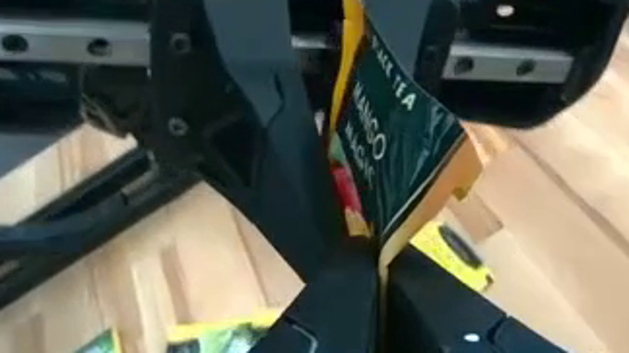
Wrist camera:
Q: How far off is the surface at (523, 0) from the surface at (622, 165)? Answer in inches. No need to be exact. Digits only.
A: 10
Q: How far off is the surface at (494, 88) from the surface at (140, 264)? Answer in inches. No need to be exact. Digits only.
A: 16
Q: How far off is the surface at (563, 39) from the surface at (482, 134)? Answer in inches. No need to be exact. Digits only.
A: 11
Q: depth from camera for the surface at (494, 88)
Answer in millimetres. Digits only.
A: 204
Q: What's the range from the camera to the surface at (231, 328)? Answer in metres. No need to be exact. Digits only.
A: 0.45
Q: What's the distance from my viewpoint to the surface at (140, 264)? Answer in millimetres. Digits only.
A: 529
